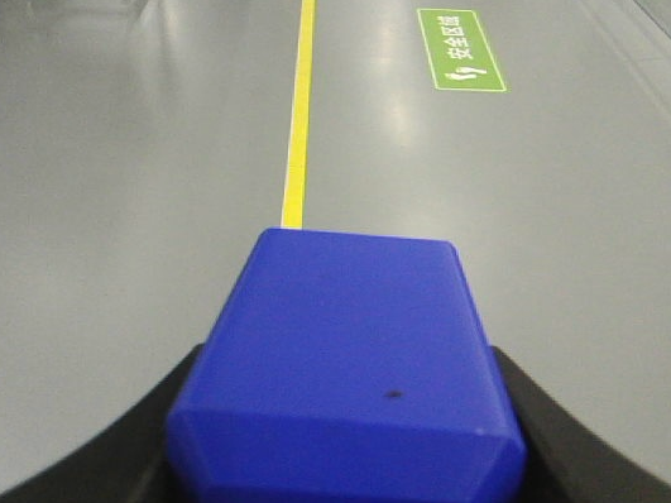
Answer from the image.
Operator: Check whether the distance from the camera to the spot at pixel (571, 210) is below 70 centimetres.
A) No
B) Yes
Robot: A)
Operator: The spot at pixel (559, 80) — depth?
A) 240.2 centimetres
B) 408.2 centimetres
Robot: A)
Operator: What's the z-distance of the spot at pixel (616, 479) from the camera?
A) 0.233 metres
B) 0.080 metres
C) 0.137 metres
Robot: B)
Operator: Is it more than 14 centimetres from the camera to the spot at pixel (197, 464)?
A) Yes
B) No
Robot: B)
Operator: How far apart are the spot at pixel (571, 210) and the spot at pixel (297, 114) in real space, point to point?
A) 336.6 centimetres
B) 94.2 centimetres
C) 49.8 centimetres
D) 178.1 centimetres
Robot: B)
